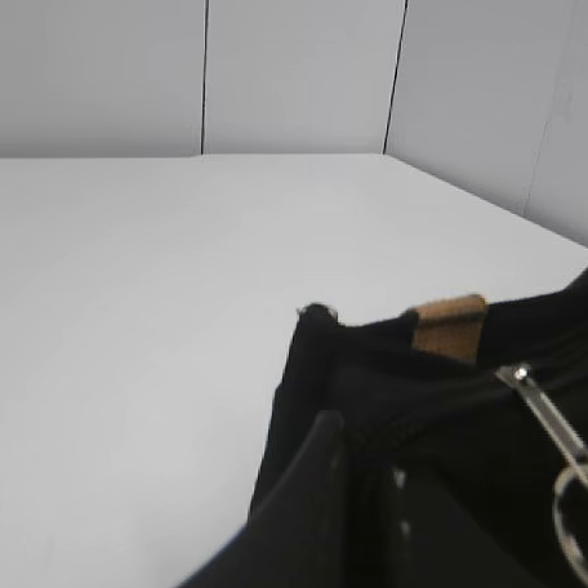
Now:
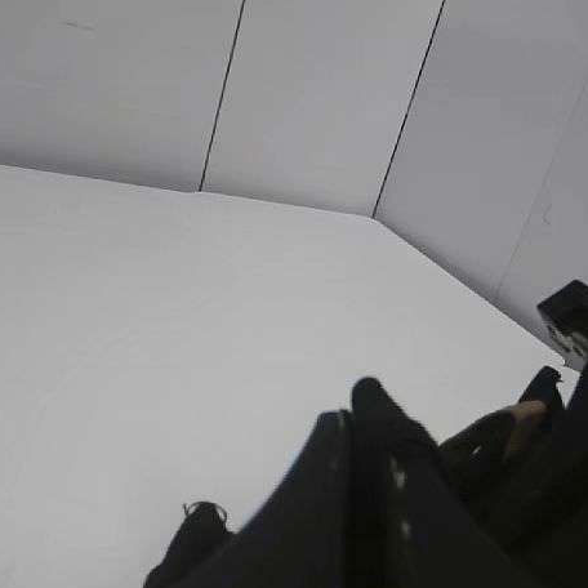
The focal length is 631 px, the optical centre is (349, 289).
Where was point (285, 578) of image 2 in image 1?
on the gripper
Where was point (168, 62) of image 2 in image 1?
[140, 17]
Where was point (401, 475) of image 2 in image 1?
on the gripper
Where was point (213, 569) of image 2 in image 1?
on the gripper
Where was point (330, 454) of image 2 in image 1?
on the gripper
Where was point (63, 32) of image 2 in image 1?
out of view
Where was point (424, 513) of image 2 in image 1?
on the gripper
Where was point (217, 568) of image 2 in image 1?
on the gripper
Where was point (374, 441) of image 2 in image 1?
on the gripper
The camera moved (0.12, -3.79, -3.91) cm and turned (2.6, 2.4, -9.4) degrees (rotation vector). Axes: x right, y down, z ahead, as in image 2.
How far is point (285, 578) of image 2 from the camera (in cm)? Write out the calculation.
In image 1: it moves with the camera, so can't triangulate
Depth by eye: about 6.7 cm
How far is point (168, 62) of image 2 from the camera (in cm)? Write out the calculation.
In image 1: (140, 17)
Lens distortion: small
Corrected for the turn = (140, 17) rotated by (-2.6, -2.4, 9.4) degrees = (160, 15)
Parallax in y = 15 - 62 = -47 px
Pixels from centre = 15 - 289 = -274 px
Depth = (focal length * move down - pixels from centre * move ahead) / parallax = (631 * (-3.79) - (-274) * (-3.91)) / (-47) = (-2391.49 - 1071.34) / (-47) = -3462.83 / (-47) = 73.7 cm
